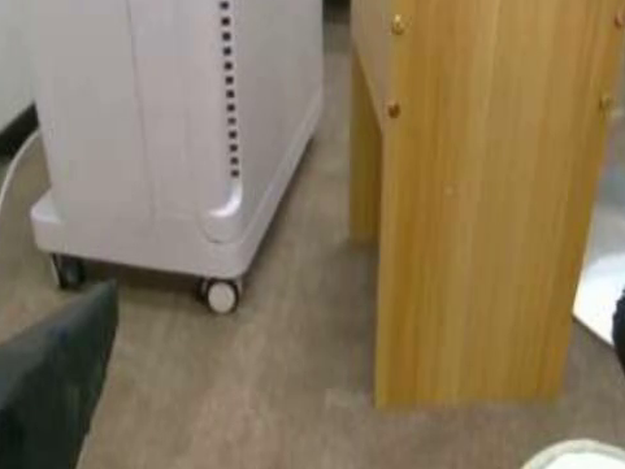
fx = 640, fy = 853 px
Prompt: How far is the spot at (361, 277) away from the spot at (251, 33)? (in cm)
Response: around 31.4 centimeters

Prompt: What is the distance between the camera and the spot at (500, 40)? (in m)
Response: around 0.608 meters

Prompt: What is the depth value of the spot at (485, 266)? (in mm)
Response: around 697 millimeters

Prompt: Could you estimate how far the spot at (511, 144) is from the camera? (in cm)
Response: around 64.7 centimeters

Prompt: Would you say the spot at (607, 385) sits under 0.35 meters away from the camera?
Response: no

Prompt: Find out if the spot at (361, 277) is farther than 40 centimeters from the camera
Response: yes

